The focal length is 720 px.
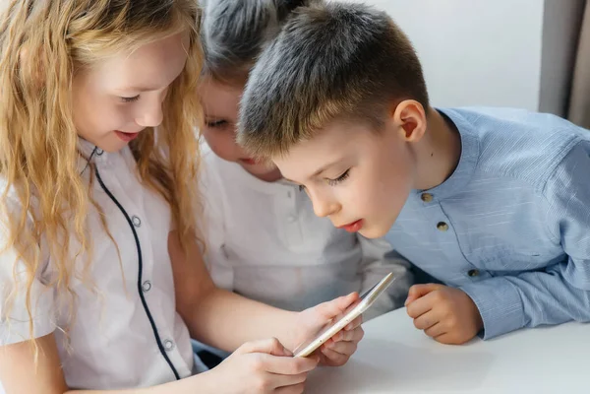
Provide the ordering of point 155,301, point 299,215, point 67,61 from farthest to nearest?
point 299,215
point 155,301
point 67,61

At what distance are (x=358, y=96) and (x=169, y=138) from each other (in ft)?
1.00

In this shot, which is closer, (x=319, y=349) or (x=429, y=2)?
(x=319, y=349)

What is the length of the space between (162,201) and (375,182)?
31 centimetres

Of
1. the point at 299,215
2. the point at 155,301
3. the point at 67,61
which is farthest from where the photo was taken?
the point at 299,215

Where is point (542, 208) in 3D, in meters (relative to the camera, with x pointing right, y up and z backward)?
(0.32, -0.01, -0.94)

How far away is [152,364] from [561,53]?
0.88m

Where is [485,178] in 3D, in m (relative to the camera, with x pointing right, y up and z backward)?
(0.26, 0.02, -0.97)

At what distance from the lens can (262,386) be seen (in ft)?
2.78

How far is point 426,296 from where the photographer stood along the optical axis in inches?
37.8

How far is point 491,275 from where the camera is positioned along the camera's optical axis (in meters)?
1.07

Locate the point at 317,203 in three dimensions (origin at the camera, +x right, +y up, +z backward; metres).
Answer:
(0.03, -0.01, -0.88)

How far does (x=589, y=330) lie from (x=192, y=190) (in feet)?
1.89

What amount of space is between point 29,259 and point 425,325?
1.64 feet

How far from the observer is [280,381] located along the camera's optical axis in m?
0.85

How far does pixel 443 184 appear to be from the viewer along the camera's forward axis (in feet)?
3.22

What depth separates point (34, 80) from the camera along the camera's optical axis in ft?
2.70

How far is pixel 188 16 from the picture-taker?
2.90 ft

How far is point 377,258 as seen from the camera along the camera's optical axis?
4.00 ft

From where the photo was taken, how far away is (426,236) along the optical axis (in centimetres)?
107

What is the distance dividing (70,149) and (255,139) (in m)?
0.22

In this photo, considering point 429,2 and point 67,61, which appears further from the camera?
point 429,2
